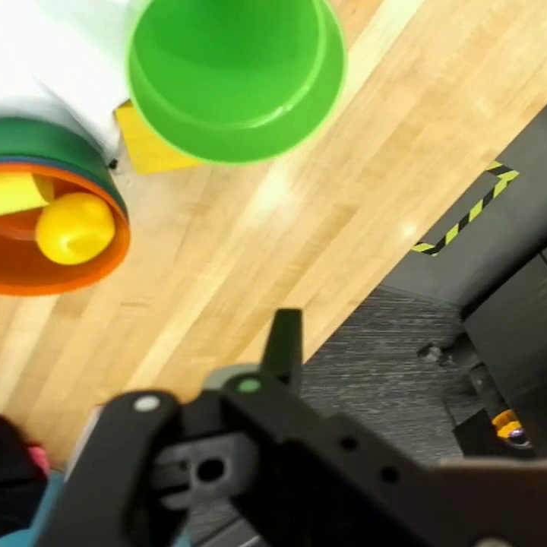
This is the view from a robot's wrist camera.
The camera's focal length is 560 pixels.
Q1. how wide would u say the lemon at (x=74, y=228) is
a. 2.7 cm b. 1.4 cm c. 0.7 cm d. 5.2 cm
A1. d. 5.2 cm

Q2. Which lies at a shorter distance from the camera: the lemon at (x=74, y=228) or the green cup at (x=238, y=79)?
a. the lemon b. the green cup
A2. b. the green cup

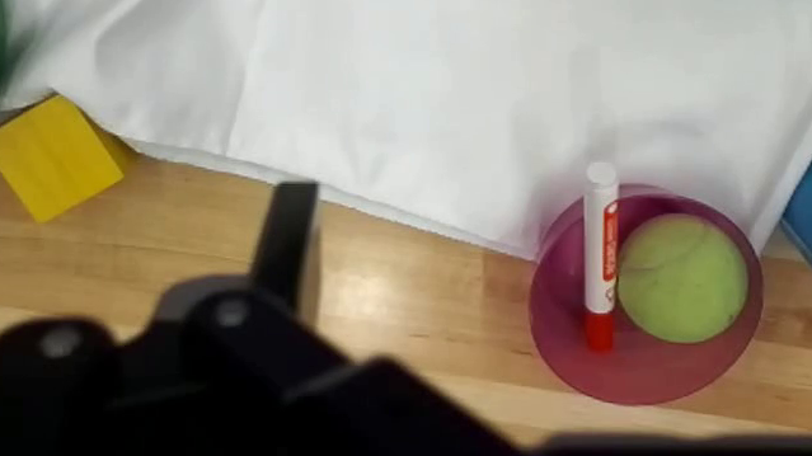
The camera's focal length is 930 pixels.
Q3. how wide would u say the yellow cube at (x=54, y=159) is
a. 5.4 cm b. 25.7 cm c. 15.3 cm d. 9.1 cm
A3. a. 5.4 cm

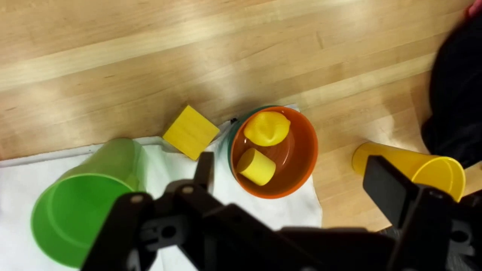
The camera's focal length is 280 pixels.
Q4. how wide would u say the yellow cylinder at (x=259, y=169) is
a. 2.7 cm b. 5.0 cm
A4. b. 5.0 cm

